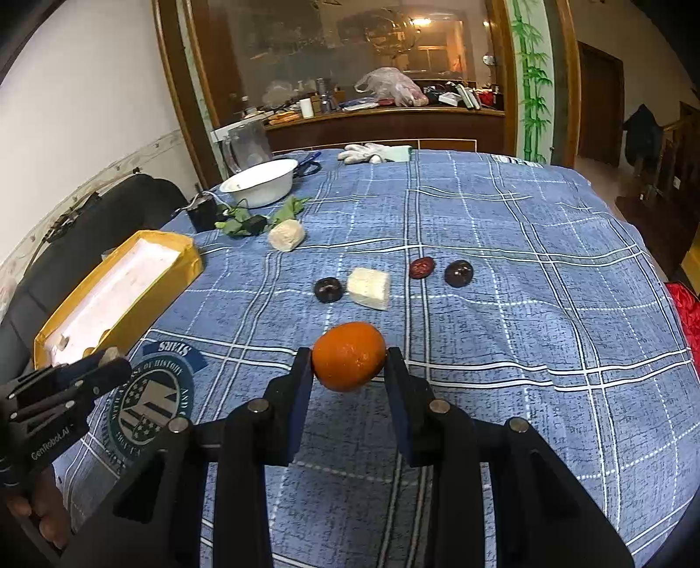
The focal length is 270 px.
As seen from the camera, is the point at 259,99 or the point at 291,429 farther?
the point at 259,99

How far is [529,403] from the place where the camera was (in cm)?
14.2

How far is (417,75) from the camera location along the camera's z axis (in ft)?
2.44

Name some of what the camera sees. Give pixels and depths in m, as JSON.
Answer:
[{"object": "pale cube", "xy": [369, 289], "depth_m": 0.223}, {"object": "orange", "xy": [349, 356], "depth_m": 0.102}, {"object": "dark fruit", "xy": [328, 291], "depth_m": 0.243}, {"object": "blue checked cloth", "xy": [503, 280], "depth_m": 0.231}]

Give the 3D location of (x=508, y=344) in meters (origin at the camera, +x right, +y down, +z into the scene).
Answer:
(0.127, 0.044, 0.181)

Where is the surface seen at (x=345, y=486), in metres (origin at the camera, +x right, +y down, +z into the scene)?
(-0.001, 0.119, 0.130)

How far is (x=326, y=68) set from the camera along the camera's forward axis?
2.734 ft

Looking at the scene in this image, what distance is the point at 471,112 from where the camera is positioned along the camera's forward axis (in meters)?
0.67

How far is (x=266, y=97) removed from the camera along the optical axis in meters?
1.02

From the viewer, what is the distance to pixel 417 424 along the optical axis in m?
0.07

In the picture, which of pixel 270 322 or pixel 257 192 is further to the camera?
pixel 257 192

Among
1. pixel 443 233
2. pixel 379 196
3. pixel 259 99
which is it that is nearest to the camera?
pixel 443 233

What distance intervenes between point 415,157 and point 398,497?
1.841 ft

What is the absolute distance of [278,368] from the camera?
0.20 metres

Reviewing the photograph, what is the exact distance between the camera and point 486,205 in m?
0.34

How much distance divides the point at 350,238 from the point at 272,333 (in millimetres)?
149

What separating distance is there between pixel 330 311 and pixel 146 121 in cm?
165.4

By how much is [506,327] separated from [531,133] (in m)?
1.02
